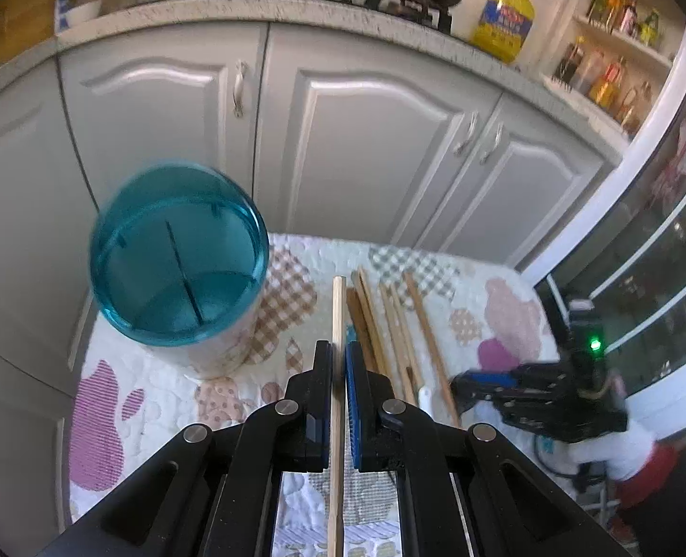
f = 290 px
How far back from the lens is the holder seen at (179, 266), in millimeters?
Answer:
Roughly 180 mm.
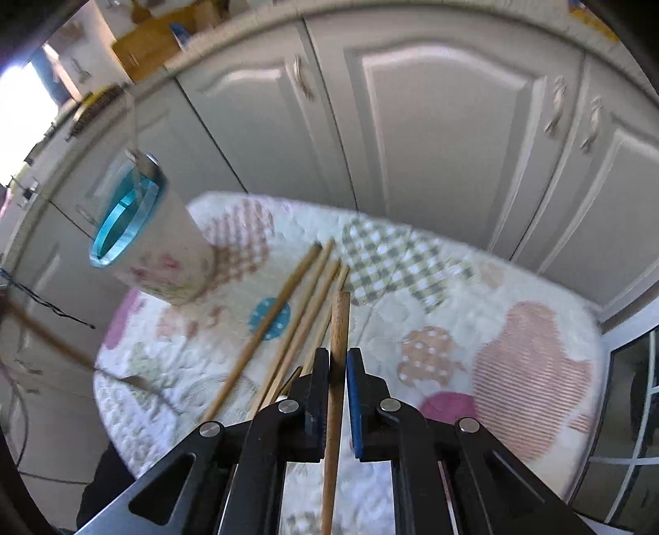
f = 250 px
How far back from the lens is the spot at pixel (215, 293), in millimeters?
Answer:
Roughly 257 mm.
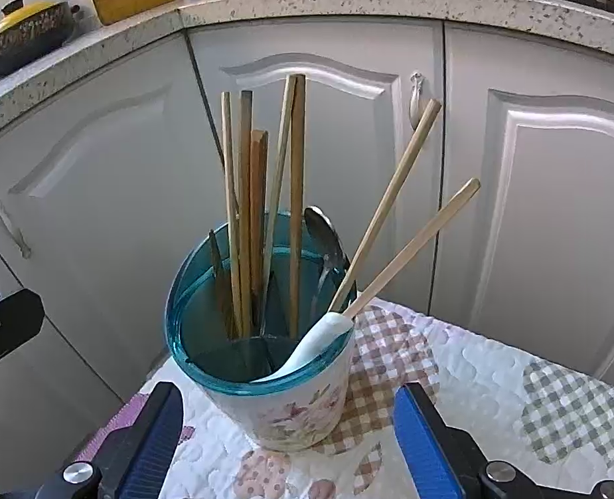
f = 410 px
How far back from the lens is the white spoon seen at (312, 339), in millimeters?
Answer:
Roughly 215 mm.
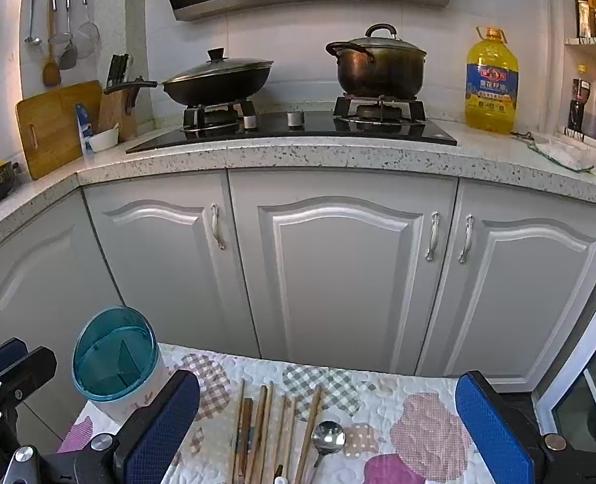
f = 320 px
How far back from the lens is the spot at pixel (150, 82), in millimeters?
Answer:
Roughly 812 mm.
